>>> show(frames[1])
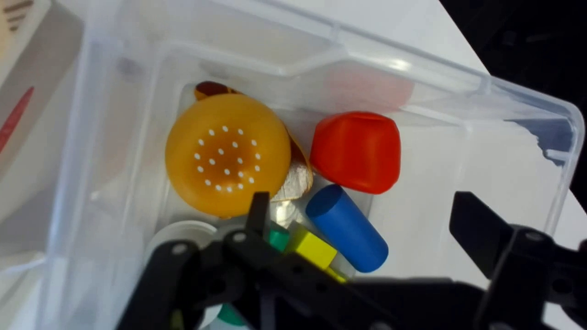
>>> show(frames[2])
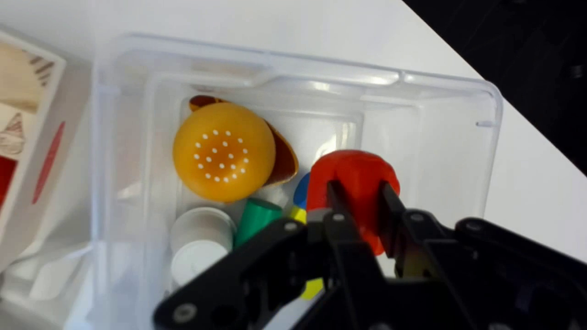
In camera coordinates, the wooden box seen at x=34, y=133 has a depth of 17 cm.
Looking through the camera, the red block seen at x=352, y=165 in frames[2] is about 16 cm away.
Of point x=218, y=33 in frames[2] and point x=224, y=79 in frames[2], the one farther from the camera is point x=218, y=33 in frames[2].
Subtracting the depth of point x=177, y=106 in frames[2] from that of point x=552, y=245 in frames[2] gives 13 cm.
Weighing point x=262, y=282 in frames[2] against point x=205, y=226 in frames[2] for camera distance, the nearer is point x=262, y=282 in frames[2].
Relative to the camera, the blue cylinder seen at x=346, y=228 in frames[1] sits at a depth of 22 cm.
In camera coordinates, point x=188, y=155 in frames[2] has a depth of 22 cm.
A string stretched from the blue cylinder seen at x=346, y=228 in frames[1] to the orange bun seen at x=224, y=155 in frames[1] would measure 9 cm.
